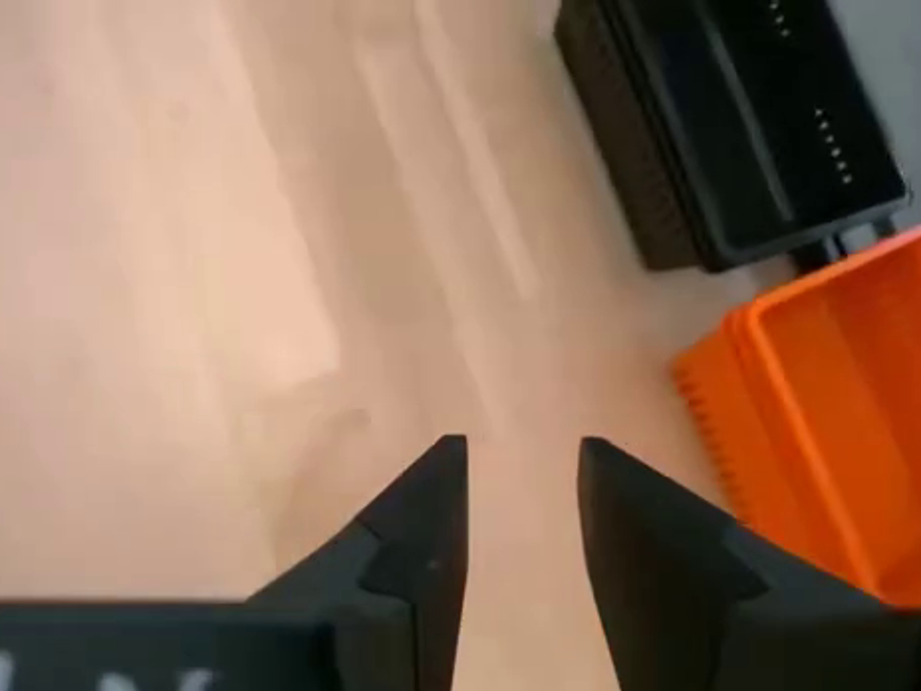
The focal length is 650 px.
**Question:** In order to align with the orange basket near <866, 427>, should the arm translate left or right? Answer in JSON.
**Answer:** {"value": "right"}

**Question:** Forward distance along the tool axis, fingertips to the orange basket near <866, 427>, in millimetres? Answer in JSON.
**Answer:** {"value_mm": 198}

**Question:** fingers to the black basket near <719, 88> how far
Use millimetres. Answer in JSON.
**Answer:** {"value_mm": 298}

